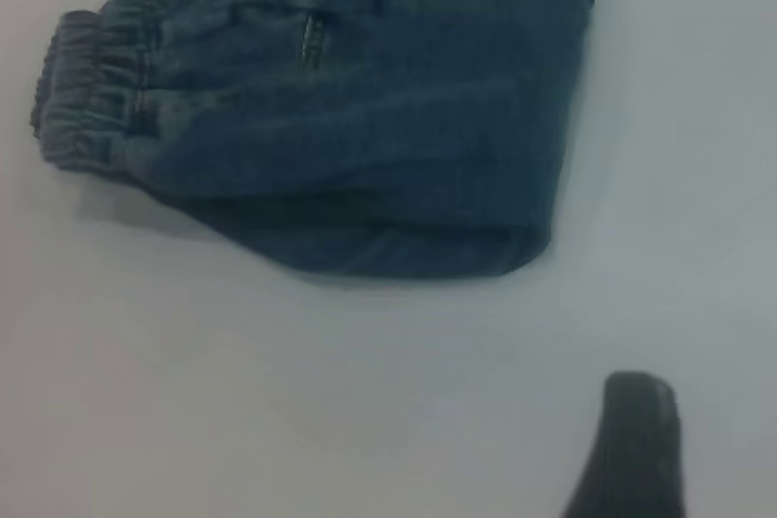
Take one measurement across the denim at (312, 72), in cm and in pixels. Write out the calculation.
Real size: about 26.6 cm
Edges: (43, 71), (577, 74)
Size in the image = sqrt((577 - 43)^2 + (74 - 71)^2) = 534 px
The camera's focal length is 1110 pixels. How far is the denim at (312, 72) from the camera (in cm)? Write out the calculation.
Depth = focal length * real size / size in the image = 1110 * 26.6 / 534 = 55.3 cm
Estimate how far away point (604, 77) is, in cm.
61.6
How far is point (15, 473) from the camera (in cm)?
46.8
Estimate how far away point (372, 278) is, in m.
0.527
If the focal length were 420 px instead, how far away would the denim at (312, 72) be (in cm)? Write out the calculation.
Depth = focal length * real size / size in the image = 420 * 26.6 / 534 = 20.9 cm
